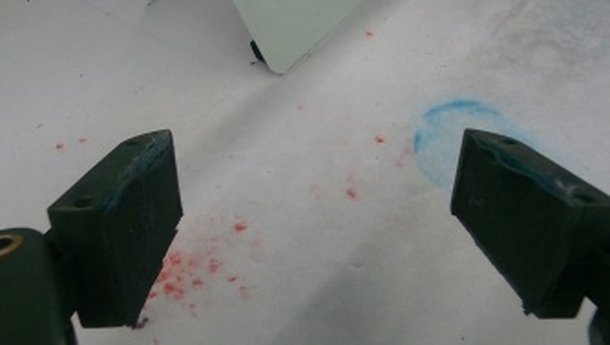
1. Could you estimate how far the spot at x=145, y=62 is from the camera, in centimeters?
22.6cm
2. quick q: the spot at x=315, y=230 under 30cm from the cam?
yes
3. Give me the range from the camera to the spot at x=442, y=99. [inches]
7.1in
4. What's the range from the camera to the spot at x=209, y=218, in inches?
6.3in
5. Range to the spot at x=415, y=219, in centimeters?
14.9cm
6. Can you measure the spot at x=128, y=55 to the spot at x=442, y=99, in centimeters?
17.8cm
